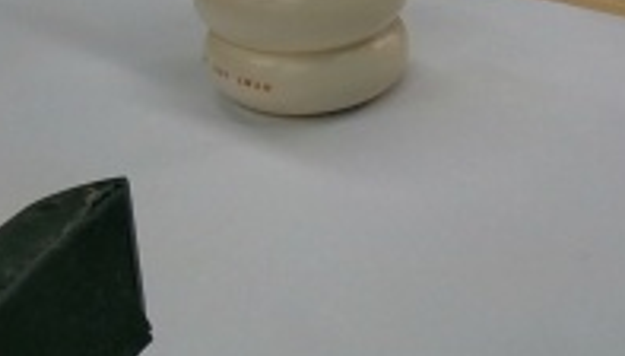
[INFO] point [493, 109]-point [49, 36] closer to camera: point [493, 109]
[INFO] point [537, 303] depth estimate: 22 cm
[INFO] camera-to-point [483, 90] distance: 34 cm
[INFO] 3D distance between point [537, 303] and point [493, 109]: 13 cm
